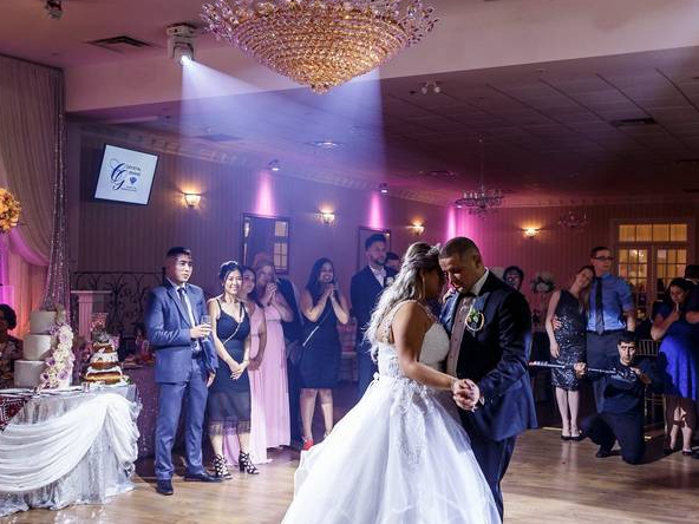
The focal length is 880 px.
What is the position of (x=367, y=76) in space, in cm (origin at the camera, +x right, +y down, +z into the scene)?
(18, -174, 840)

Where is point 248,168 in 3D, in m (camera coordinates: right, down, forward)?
(-1.59, -1.49, 14.41)

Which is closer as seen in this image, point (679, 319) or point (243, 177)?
point (679, 319)

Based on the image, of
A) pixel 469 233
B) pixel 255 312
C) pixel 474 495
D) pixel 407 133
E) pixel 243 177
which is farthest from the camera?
pixel 469 233

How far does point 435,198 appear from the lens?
64.9 feet

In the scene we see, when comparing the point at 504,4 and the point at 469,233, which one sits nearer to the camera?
the point at 504,4

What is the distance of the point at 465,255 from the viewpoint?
12.9 feet

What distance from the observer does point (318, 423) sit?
8231 millimetres

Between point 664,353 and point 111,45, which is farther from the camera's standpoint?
point 111,45

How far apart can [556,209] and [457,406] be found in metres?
17.0

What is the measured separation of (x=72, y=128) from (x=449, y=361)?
804cm

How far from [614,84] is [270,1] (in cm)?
445

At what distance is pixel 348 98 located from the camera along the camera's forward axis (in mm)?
9986

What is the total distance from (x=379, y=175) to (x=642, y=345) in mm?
9358

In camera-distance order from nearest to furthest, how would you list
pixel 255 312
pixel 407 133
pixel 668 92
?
pixel 255 312 < pixel 668 92 < pixel 407 133

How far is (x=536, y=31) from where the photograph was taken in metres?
7.36

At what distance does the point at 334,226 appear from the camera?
16401mm

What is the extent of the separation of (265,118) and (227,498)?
6.58 metres

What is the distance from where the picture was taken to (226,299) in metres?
6.39

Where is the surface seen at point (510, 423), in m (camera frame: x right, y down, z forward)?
(0.72, 0.72, 3.86)

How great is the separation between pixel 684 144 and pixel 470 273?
9.60 meters

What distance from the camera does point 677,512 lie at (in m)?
5.18

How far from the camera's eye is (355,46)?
219 inches
